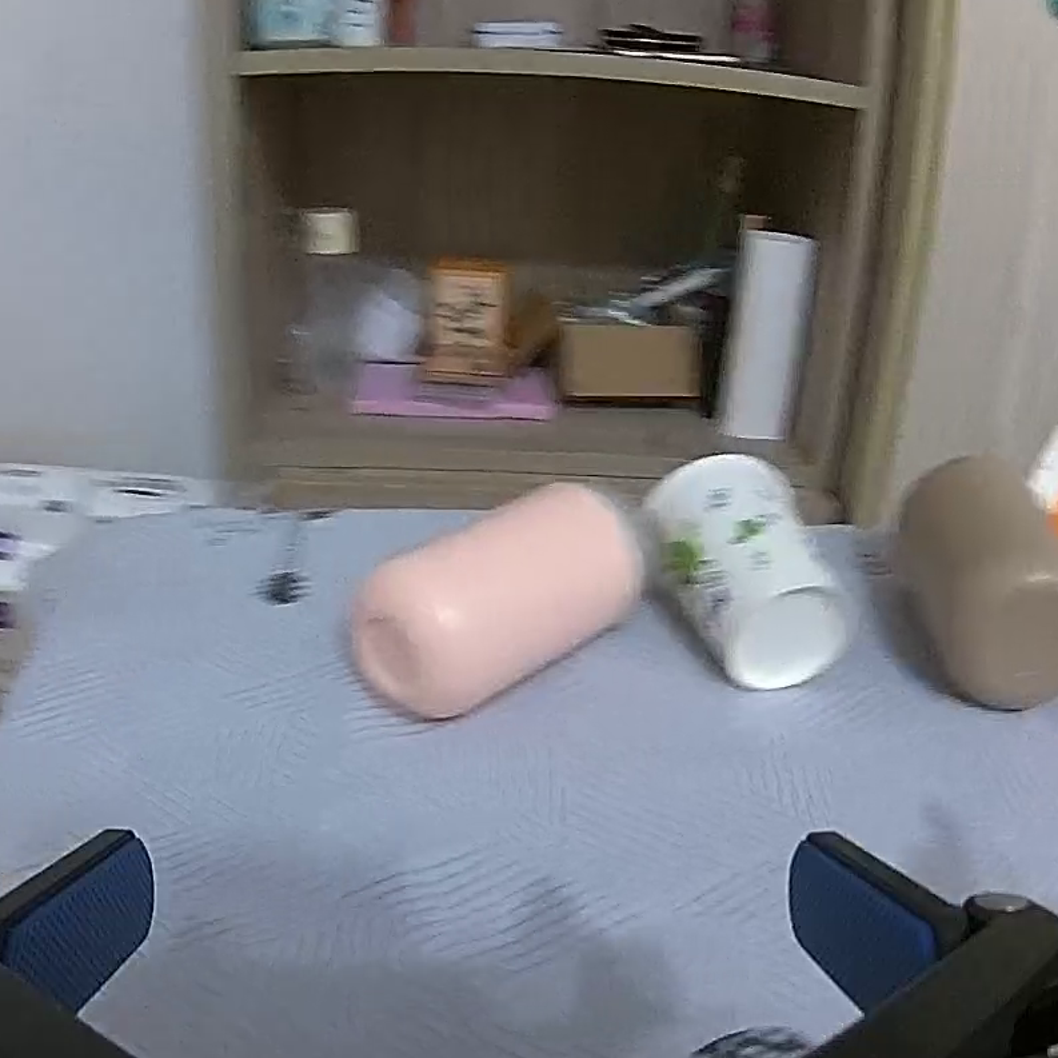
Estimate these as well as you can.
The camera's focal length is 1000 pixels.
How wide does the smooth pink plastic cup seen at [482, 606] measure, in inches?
2.3 in
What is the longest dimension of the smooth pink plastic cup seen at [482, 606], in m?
0.119 m
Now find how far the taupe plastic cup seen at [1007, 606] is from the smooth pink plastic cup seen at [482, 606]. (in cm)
20.7 cm
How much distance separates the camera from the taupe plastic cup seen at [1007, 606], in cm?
34.9 cm
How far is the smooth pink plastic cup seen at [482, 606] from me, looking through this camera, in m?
0.348 m
